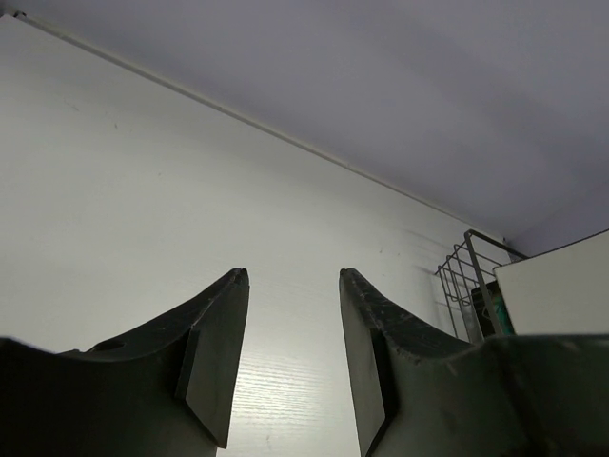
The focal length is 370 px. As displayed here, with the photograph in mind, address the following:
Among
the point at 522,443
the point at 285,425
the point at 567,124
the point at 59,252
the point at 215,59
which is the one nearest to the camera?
the point at 522,443

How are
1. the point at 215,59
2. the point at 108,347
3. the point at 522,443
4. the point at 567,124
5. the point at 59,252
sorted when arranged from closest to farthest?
the point at 522,443
the point at 108,347
the point at 59,252
the point at 215,59
the point at 567,124

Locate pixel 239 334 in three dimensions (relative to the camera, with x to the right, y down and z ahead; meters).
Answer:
(-0.024, 0.035, 0.130)

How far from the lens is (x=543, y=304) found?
571 millimetres

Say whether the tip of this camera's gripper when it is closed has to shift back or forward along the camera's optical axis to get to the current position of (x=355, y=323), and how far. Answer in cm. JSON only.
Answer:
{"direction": "back", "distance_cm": 4.6}

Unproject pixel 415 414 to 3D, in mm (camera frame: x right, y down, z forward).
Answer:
(17, 28, 58)

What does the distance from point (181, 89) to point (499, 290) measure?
653 mm

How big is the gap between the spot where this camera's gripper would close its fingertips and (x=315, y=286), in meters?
0.381

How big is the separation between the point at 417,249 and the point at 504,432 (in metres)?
0.723

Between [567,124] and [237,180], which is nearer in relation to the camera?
[237,180]

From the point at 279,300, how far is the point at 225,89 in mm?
395

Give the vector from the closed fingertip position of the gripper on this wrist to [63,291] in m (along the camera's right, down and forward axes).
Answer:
(-0.221, 0.038, 0.194)

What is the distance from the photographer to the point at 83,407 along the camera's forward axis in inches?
1.84

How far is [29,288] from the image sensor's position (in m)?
0.329

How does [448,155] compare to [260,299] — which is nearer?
[260,299]

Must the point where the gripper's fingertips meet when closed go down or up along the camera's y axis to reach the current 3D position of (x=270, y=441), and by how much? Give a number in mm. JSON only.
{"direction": "down", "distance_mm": 191}

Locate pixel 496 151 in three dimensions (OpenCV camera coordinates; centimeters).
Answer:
(40.1, -17.4, 78.5)

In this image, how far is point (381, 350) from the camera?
0.238ft

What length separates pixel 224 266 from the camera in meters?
0.459

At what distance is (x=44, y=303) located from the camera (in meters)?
0.329

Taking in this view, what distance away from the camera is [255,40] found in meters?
0.591

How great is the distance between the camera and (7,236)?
345 millimetres

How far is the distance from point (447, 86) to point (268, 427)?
24.37 inches

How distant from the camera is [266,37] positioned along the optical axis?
588 millimetres

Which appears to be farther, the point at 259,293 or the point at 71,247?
the point at 259,293

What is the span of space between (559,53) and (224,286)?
0.753m

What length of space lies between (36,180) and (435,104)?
636 millimetres
